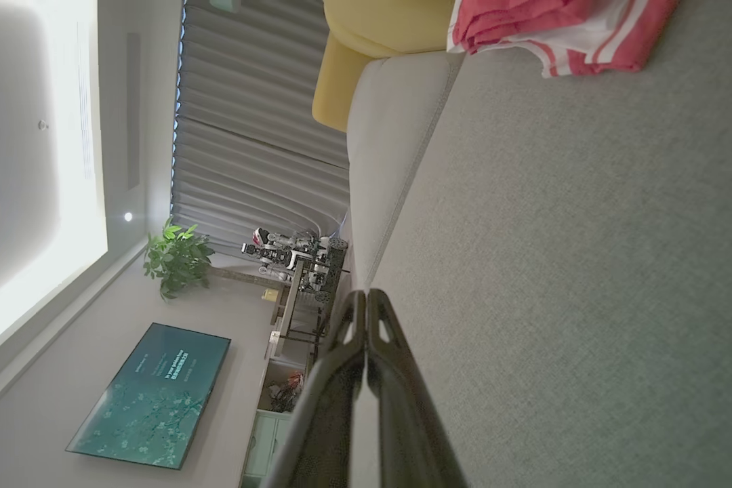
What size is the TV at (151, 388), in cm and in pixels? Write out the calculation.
True size ~ 117.7 cm
Edges: (122, 460), (176, 328)
Apparent size = sqrt((176 - 122)**2 + (460 - 328)**2) = 143 px
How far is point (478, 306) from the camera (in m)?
0.239
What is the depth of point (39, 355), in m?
2.576
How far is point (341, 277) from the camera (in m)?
3.143
